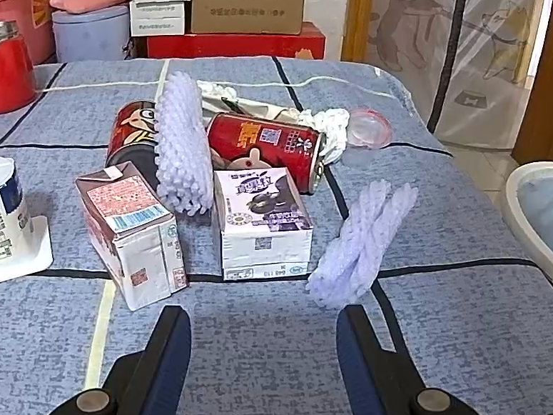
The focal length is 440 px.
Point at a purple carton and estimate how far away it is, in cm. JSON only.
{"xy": [262, 219], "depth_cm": 24.4}
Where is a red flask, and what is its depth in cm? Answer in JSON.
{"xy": [3, 66], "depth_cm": 42.4}
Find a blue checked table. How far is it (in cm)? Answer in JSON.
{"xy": [242, 388], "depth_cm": 19.3}
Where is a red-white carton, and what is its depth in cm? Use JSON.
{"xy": [128, 231], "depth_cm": 20.5}
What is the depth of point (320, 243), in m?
0.29
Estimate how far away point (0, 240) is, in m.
0.23
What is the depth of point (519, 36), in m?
1.33
